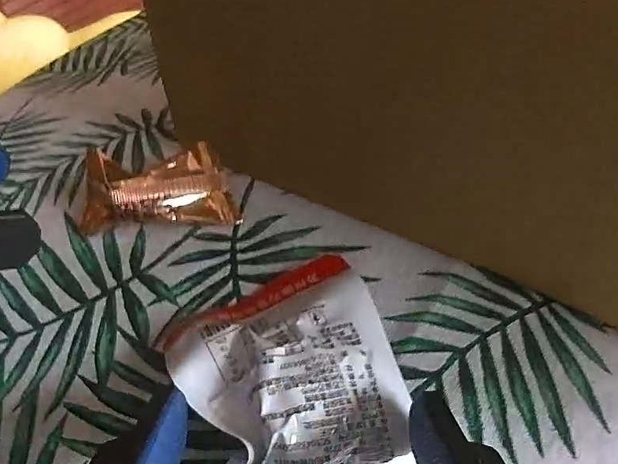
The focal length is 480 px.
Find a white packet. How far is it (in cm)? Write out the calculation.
Location: (295, 369)
Edges: (203, 417), (403, 381)
Size in pixels = sqrt((403 - 203)**2 + (417 - 381)**2) = 203 px
Actual size ~ 5.4 cm
Depth = focal length * actual size / size in pixels = 480 * 5.4 / 203 = 12.8 cm
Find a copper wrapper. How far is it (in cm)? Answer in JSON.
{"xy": [185, 188], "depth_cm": 18.0}
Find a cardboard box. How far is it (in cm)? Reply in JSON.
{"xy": [539, 82], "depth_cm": 10.1}
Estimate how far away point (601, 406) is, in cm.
12.6
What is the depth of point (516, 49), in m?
0.099
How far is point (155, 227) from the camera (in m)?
0.187
